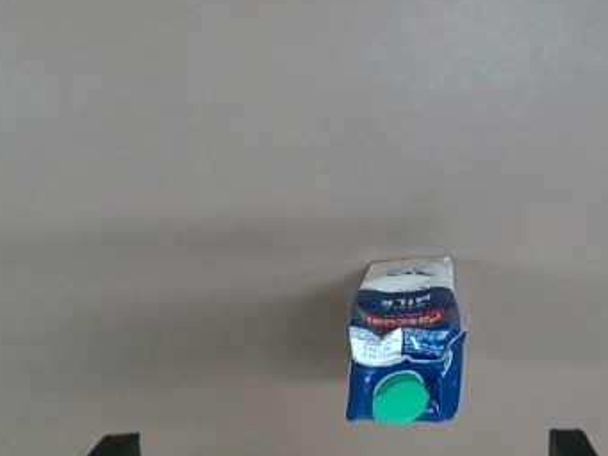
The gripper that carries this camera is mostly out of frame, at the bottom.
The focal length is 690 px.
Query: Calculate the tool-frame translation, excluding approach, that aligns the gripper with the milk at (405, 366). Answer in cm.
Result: 2.2 cm right and 7.5 cm down
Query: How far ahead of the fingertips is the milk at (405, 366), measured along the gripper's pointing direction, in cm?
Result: 24.7 cm
